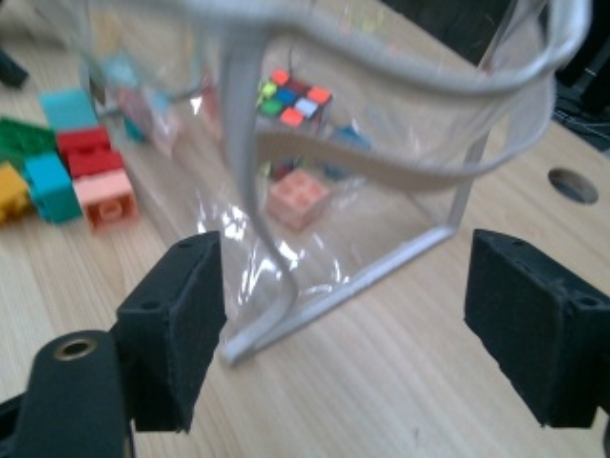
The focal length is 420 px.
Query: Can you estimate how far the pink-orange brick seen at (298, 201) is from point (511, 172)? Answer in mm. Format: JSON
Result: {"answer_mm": 228}
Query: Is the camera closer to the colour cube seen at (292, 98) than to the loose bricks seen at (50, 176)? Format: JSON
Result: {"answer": false}
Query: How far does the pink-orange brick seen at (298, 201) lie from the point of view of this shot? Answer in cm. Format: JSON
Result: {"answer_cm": 29.1}
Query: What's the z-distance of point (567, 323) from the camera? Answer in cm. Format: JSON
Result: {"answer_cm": 6.6}
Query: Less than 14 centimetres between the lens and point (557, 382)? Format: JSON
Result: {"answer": true}
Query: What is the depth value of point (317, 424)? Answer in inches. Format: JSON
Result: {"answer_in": 8.7}
